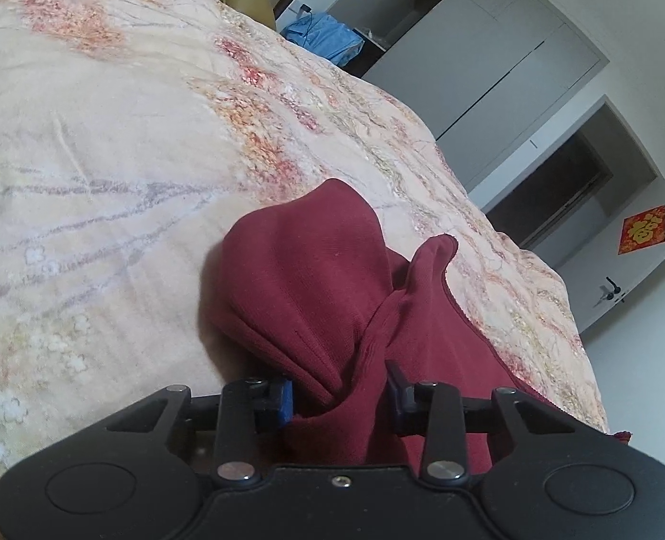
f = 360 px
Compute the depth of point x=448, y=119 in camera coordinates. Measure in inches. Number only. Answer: 101.1
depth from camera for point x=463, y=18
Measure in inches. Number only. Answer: 88.6
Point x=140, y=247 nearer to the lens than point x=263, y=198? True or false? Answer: True
